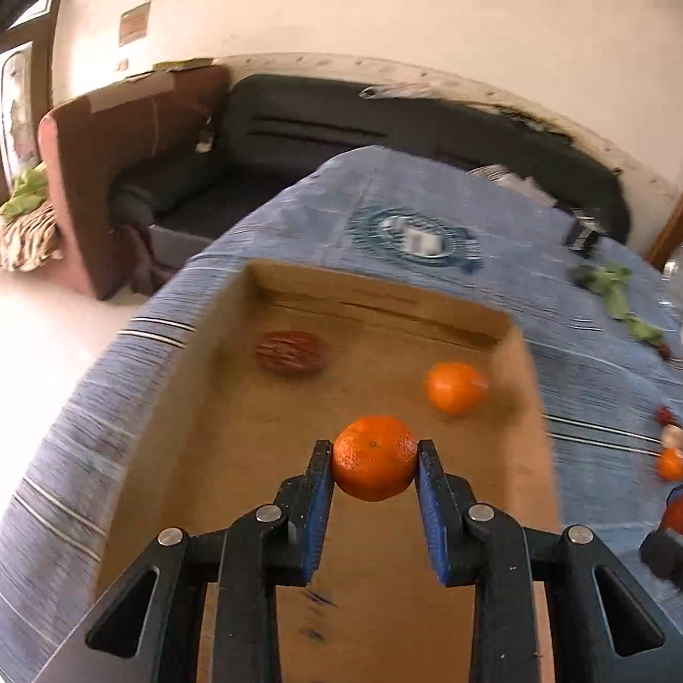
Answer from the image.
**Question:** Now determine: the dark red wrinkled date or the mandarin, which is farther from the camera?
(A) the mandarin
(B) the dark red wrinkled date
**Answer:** B

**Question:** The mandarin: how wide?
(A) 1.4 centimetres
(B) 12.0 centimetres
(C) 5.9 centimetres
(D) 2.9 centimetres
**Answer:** D

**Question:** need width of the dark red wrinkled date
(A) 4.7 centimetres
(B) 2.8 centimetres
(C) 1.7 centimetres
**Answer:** B

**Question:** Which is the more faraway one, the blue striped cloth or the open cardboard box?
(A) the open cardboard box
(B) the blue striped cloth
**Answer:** B

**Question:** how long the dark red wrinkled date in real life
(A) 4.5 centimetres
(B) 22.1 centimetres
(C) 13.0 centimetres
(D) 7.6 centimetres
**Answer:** A

